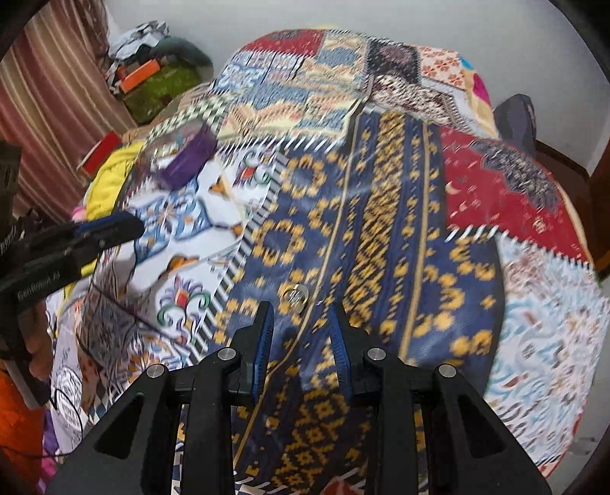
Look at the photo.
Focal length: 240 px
Q1. depth of the green box at 160,90
Use a full sentence.
A1. The green box at 160,90 has a depth from the camera of 1078 millimetres.

Q2. Tell me: the patchwork bedspread at 382,198 or the spot at 488,294, which is nearer the camera? Use a full sentence.
A2. Of the spot at 488,294 and the patchwork bedspread at 382,198, the one nearer the lens is the spot at 488,294.

Q3. Judging from the image, how far is the spot at 229,54 from the yellow blanket at 110,179? Use a full sentence.
A3. The 3D distance between the spot at 229,54 and the yellow blanket at 110,179 comes to 1397 millimetres.

Q4. Depth to the spot at 211,447, please. Use a full sentence.
A4. From where the picture was taken, the spot at 211,447 is about 38 millimetres away.

Q5. Is the purple tin at 186,158 less than 480 millimetres out from the lens? (yes/no)
A5. Yes.

Q6. What depth does the camera see the yellow blanket at 110,179 at? Use a full sentence.
A6. The camera is separated from the yellow blanket at 110,179 by 417 millimetres.

